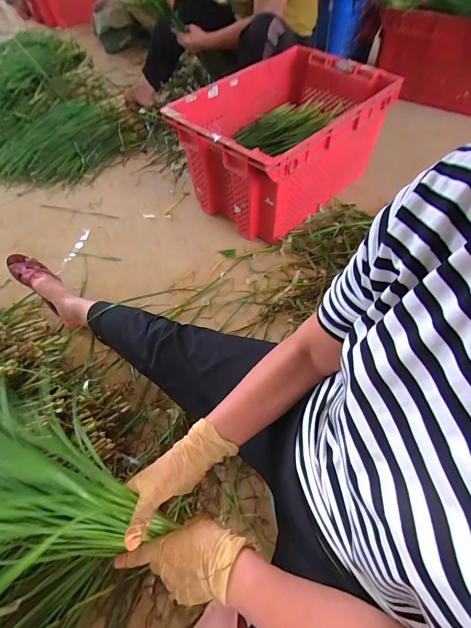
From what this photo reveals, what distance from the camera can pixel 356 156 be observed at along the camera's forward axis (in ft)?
3.47

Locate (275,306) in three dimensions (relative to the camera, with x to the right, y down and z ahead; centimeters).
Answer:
(10.8, -2.1, 88.6)

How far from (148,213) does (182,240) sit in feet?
0.61

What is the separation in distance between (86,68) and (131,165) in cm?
59.0

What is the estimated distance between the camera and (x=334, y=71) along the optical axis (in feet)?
3.55

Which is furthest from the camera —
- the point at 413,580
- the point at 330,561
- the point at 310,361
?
the point at 310,361

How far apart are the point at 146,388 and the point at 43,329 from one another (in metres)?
0.30

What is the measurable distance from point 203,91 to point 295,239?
0.52 m

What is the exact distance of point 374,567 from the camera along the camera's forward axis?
236mm

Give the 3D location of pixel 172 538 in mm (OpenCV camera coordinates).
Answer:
(-70, 249, 361)

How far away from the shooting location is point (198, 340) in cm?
58.3

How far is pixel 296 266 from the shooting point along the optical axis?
3.190ft

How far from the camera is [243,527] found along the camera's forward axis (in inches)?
24.11

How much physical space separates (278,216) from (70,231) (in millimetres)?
679

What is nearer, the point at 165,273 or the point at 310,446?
the point at 310,446

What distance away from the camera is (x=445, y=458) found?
19.7 cm

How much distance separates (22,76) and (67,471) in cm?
148.2

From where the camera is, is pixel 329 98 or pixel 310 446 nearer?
pixel 310 446

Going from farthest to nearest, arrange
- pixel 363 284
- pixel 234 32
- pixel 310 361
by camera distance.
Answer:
pixel 234 32, pixel 310 361, pixel 363 284

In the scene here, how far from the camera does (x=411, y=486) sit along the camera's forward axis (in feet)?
0.68

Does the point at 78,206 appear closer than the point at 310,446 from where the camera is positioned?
No

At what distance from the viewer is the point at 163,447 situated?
684 mm

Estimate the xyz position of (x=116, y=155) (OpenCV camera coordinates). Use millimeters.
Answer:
(-469, -625, 1280)
